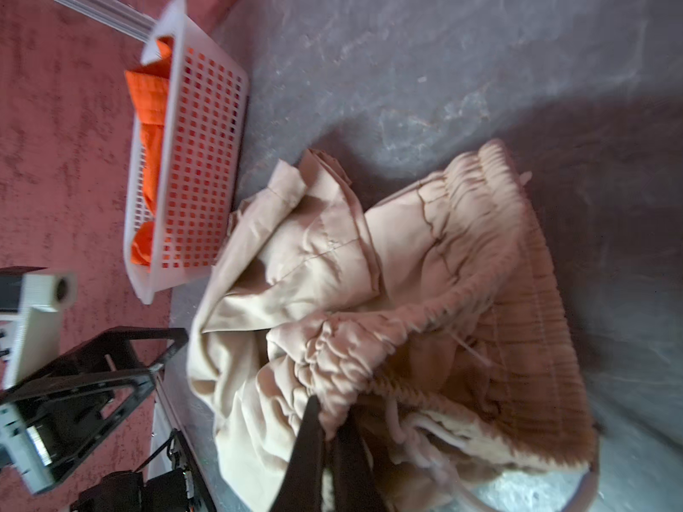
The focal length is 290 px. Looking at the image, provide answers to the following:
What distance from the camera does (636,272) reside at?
0.13 m

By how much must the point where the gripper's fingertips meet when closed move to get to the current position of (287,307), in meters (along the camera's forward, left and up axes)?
(0.102, 0.030, 0.015)

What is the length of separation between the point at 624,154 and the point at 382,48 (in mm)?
176

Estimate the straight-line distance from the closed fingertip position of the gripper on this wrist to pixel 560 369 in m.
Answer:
0.10

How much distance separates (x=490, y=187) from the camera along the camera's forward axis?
143 millimetres

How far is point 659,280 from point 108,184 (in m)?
0.78

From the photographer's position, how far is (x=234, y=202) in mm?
417

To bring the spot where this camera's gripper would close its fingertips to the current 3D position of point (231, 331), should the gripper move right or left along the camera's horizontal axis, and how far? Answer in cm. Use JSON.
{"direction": "left", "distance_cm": 7.5}

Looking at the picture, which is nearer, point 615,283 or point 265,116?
point 615,283

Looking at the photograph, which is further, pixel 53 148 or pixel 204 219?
pixel 53 148

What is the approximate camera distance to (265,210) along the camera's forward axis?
0.671ft

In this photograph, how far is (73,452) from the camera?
0.19 m

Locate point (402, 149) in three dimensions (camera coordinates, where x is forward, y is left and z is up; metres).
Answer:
(0.213, -0.044, 0.074)

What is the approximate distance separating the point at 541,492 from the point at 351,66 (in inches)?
11.77

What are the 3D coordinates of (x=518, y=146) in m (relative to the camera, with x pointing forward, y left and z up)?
(0.161, -0.095, 0.056)

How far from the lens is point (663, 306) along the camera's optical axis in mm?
124

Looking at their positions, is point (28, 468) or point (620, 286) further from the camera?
point (28, 468)

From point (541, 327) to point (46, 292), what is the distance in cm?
33.1

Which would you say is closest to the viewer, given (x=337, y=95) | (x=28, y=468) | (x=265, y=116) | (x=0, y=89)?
(x=28, y=468)

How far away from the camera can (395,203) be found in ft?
0.59

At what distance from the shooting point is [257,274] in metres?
0.21

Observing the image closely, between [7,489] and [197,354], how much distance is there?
28.97 inches

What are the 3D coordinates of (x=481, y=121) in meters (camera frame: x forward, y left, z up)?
(0.175, -0.082, 0.075)

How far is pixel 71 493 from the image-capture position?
60.3 centimetres

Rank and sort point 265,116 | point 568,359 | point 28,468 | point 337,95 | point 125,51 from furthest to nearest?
point 125,51 > point 265,116 > point 337,95 > point 28,468 > point 568,359

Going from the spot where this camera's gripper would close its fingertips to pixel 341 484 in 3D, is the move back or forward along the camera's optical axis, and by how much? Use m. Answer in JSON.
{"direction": "back", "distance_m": 0.033}

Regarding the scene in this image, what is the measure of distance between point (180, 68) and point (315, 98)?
0.16 metres
